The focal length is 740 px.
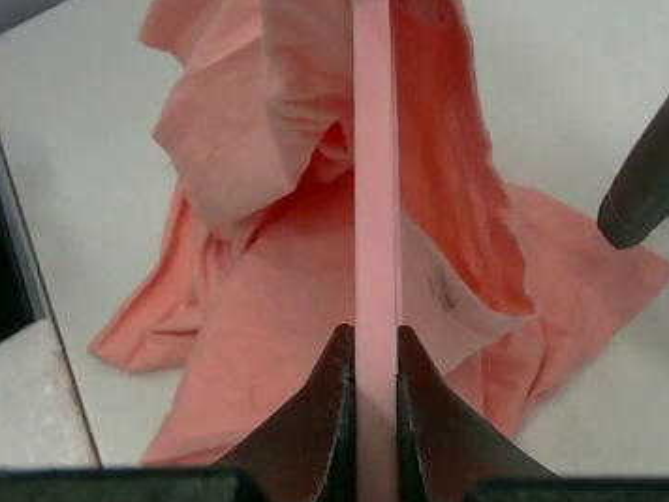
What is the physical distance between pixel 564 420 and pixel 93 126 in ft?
1.433

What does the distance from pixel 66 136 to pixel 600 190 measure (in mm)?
425

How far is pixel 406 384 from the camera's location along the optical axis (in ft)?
0.373

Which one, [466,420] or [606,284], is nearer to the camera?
[466,420]

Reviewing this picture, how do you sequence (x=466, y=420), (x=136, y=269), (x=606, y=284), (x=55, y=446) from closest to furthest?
(x=466, y=420), (x=606, y=284), (x=55, y=446), (x=136, y=269)

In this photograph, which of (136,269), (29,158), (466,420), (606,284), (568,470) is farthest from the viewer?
(29,158)

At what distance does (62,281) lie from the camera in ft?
1.787

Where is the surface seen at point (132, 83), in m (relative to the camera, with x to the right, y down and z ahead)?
(-0.170, -0.142, 0.636)

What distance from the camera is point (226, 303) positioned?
454 mm

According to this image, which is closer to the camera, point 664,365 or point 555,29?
point 664,365

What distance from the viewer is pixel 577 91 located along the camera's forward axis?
517mm

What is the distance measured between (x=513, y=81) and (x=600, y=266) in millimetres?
171

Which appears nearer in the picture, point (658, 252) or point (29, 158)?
point (658, 252)

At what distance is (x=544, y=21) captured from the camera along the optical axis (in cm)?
55.9

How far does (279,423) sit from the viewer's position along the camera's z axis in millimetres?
98

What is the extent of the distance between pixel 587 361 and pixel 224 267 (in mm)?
230

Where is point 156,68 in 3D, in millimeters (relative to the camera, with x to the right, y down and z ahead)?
(-151, -156, 639)

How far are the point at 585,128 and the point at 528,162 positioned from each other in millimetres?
47

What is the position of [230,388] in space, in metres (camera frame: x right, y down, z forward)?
(-0.060, 0.079, 0.435)

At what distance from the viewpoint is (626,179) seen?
361 mm

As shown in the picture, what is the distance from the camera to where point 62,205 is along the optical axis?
0.583 metres

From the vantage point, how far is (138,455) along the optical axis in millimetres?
459

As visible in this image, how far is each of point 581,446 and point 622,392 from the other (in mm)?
39
